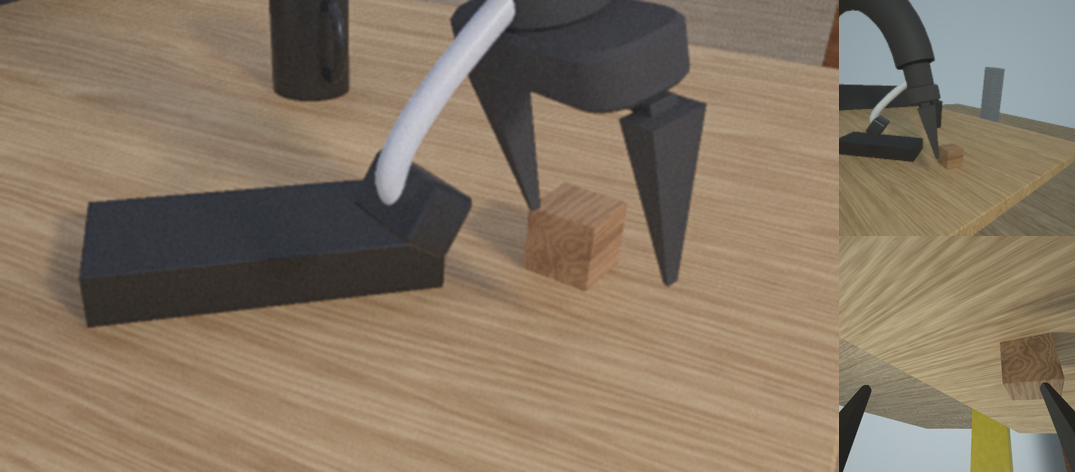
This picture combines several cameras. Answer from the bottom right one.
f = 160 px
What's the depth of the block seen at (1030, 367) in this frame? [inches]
Approx. 5.4 in.
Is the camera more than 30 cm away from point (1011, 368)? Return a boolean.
False
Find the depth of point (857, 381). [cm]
Approx. 232.8 cm.
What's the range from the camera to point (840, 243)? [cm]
Approx. 9.6 cm.
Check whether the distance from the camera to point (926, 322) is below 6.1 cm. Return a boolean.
False
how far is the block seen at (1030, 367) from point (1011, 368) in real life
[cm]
Approx. 1.5 cm.
